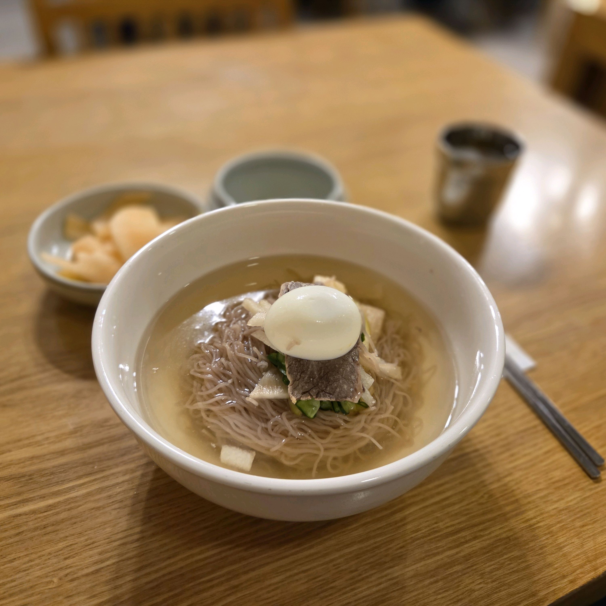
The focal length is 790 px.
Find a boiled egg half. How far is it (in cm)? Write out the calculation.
Location: (314, 323)
Opposite edges: (264, 324), (361, 323)
Apparent size = sqrt((361 - 264)^2 + (324 - 323)^2) = 97 px
True size ≈ 4.4 cm
Depth = focal length * true size / apparent size = 790 * 4.4 / 97 = 35.8 cm
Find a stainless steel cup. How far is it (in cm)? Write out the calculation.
Location: (473, 171)
Opposite edges: (454, 223), (490, 125)
Apparent size = sqrt((490 - 454)^2 + (223 - 125)^2) = 104 px
True size ≈ 7.6 cm
Depth = focal length * true size / apparent size = 790 * 7.6 / 104 = 57.7 cm
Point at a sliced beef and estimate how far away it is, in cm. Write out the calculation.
Location: (323, 371)
Opposite edges: (280, 289), (342, 399)
Apparent size = sqrt((342 - 280)^2 + (399 - 289)^2) = 126 px
True size ≈ 5.8 cm
Depth = focal length * true size / apparent size = 790 * 5.8 / 126 = 36.4 cm
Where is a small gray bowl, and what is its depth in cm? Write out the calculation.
Location: (90, 210)
Opposite edges: (32, 263), (174, 187)
Apparent size = sqrt((174 - 32)^2 + (263 - 187)^2) = 161 px
True size ≈ 10.5 cm
Depth = focal length * true size / apparent size = 790 * 10.5 / 161 = 51.5 cm
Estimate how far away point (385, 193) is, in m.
0.61
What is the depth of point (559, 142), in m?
0.70
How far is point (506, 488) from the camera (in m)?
0.39
